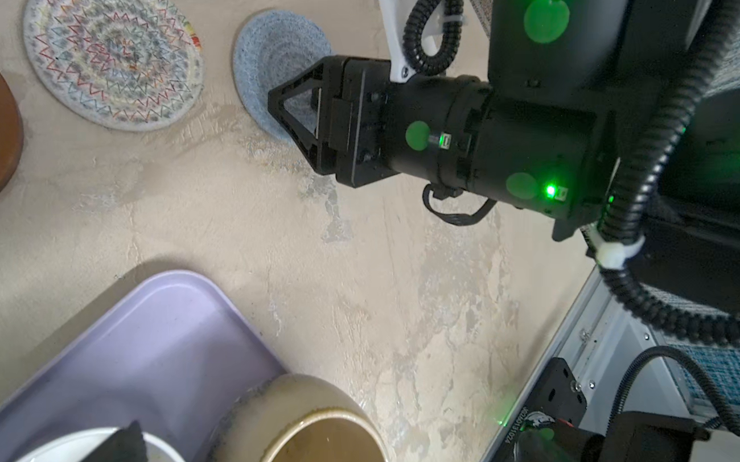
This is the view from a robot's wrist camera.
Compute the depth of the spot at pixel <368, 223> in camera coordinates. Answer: Approximately 0.340 meters.
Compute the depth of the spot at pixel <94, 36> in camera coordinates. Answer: Approximately 0.229 meters.
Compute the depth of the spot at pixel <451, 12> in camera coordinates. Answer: Approximately 0.217 meters.
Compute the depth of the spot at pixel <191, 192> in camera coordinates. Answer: Approximately 0.257 meters.
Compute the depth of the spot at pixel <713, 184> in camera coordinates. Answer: Approximately 0.148 meters.
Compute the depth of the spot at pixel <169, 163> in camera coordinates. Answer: Approximately 0.251 meters.
